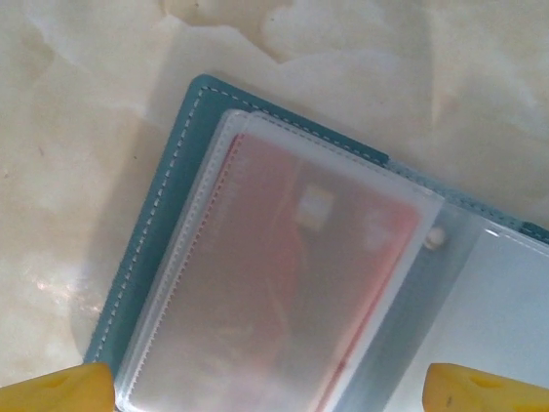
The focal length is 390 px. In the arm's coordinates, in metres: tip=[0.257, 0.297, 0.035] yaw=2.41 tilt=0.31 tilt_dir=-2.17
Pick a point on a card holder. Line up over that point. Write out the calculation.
Card holder: pixel (320, 268)
Spot straight below the gripper: (271, 355)
Gap right in the picture ≈ 0.013 m
Gap up in the picture ≈ 0.025 m
Picture right, in the arm's axes = (cos(yaw), sin(yaw)) = (cos(2.41), sin(2.41)) = (-0.744, 0.668)
Picture up, in the arm's axes = (-sin(yaw), cos(yaw)) = (-0.668, -0.744)
Move = gap right · picture right + gap up · picture up = 0.013 · (-0.744, 0.668) + 0.025 · (-0.668, -0.744) = (-0.026, -0.010) m
Goal = tip + move = (0.257, 0.297) + (-0.026, -0.010) = (0.231, 0.287) m
Length of the move = √((-0.026)² + (-0.010)²) = 0.028 m
Lined up before moving (within 0.02 m)? 0.028 ≥ 0.02, so no
